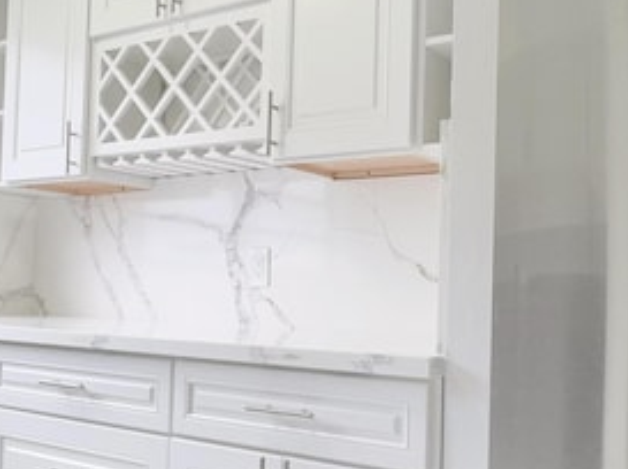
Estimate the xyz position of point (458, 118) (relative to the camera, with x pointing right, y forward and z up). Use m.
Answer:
(0.30, 1.55, 0.24)

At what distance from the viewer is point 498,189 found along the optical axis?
3.80 ft

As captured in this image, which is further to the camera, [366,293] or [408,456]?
[366,293]

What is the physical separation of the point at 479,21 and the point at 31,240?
2.33 m

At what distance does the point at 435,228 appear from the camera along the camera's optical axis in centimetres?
215

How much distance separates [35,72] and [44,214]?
0.70m

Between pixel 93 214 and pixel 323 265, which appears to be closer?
pixel 323 265

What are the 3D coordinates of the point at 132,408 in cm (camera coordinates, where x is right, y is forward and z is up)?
(-45, 192, -44)

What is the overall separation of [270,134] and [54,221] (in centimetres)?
146

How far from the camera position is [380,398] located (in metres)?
1.54

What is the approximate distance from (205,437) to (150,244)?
1191mm

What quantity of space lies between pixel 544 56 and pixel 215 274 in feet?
5.63

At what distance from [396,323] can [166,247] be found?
38.9 inches

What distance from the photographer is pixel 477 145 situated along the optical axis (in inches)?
60.1

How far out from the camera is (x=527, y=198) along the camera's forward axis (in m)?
1.12

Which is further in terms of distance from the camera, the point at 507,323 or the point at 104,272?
the point at 104,272

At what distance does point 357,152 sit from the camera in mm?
1954

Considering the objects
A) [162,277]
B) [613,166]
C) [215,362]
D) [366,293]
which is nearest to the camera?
[613,166]

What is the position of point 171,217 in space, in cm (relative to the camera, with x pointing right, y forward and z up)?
(-51, 279, 6)

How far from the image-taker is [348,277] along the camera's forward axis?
2.32 meters

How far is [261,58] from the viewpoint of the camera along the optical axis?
2.18 meters

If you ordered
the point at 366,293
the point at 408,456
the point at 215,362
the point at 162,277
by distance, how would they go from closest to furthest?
the point at 408,456 < the point at 215,362 < the point at 366,293 < the point at 162,277

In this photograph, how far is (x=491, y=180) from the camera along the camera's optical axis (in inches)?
59.1
